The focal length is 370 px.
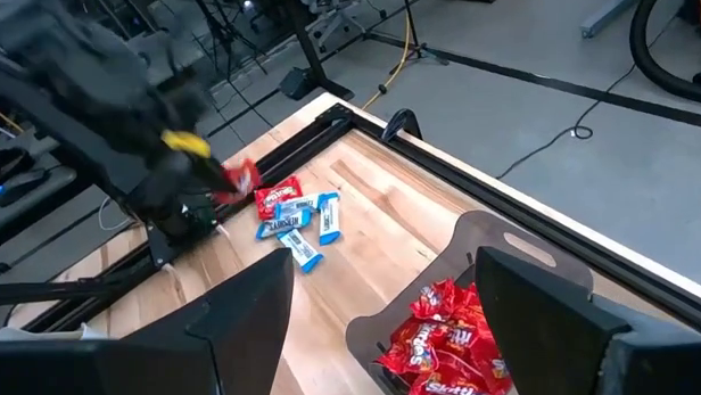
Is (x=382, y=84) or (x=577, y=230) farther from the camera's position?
(x=382, y=84)

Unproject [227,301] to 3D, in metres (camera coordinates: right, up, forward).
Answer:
(-0.024, -0.020, 0.072)

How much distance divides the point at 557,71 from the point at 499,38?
564mm

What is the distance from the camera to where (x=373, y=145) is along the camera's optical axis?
2.172ft

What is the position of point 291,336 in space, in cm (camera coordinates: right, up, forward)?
(-7.3, -17.3, 45.9)

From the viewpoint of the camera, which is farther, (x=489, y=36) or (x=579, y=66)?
(x=489, y=36)

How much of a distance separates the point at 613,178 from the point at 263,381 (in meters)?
1.696

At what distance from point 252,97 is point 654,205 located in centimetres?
267.9

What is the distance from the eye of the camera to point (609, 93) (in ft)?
5.657

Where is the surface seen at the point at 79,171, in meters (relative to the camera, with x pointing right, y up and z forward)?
(-0.671, 0.065, 0.912)

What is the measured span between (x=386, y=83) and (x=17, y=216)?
2053mm

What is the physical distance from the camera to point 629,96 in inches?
65.70

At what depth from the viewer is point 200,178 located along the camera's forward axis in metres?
0.427

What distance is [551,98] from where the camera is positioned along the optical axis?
1.839 metres

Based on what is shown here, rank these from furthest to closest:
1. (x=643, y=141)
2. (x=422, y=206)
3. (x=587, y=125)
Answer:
(x=587, y=125) > (x=643, y=141) > (x=422, y=206)

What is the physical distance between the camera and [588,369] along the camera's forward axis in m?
0.062

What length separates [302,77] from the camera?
2770mm

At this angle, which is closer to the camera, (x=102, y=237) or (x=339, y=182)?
(x=339, y=182)

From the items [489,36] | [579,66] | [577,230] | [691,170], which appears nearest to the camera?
[577,230]

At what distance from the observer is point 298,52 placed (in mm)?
3310

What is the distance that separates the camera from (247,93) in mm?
3074

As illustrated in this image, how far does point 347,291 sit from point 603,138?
158.4 cm

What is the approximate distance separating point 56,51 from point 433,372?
0.416m
